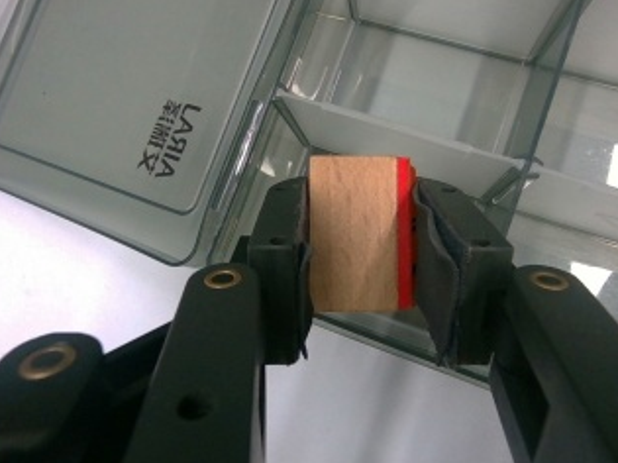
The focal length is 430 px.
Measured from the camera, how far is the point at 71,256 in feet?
0.531

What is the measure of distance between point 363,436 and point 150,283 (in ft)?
0.294

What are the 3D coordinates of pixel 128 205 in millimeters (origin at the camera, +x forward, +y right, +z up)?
(146, -60, 9)

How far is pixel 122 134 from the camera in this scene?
0.504 feet

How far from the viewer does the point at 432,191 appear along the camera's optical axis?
89 millimetres

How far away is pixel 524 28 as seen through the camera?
0.120 metres

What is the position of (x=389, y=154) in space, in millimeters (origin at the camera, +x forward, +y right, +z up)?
(118, 23, 22)

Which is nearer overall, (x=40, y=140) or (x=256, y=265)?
(x=256, y=265)

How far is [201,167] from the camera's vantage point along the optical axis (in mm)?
139

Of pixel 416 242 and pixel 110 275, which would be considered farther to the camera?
pixel 110 275

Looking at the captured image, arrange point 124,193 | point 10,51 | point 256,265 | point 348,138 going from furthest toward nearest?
1. point 10,51
2. point 124,193
3. point 348,138
4. point 256,265

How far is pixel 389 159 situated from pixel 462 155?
0.023m

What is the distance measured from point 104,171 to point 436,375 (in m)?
0.131

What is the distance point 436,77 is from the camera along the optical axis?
5.54 inches

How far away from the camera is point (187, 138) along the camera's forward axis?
0.142 metres

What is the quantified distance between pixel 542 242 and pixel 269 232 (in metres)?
0.095

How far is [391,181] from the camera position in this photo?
0.090 m

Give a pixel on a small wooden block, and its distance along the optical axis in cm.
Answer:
(354, 234), 9.0 cm
